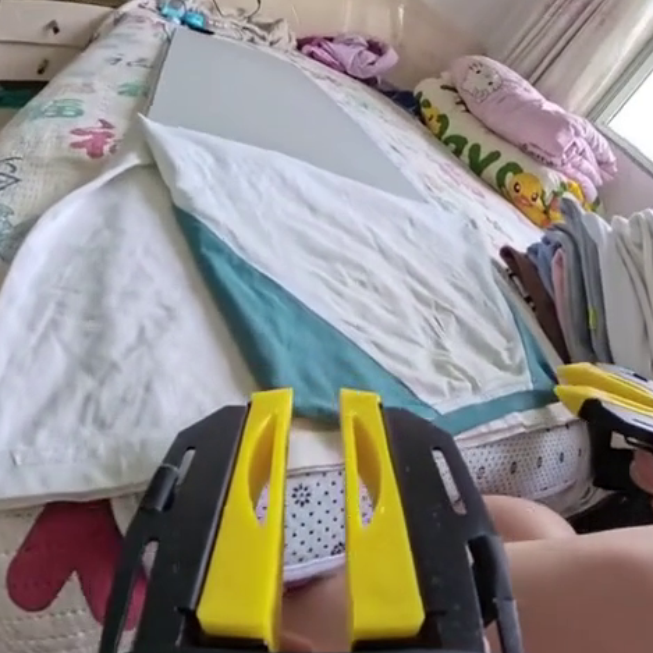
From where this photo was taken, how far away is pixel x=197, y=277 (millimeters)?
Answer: Roughly 239 millimetres.
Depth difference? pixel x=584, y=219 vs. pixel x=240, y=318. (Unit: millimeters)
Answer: Roughly 313 millimetres.
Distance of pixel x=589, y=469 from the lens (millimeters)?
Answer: Roughly 407 millimetres.
